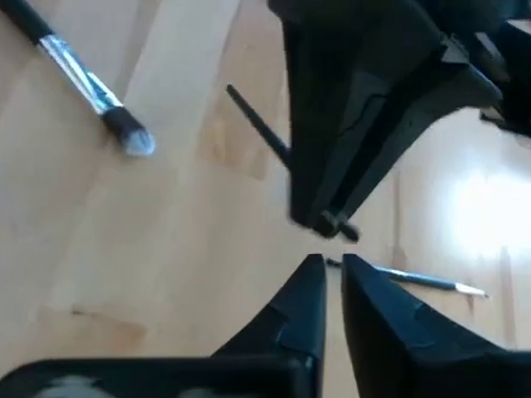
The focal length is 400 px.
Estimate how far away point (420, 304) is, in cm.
7.5
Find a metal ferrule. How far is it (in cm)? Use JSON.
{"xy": [102, 99], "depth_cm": 19.6}
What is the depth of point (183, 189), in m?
0.211
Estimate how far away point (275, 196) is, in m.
0.236
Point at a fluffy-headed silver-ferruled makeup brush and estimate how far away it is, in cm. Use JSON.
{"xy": [137, 139], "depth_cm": 19.7}
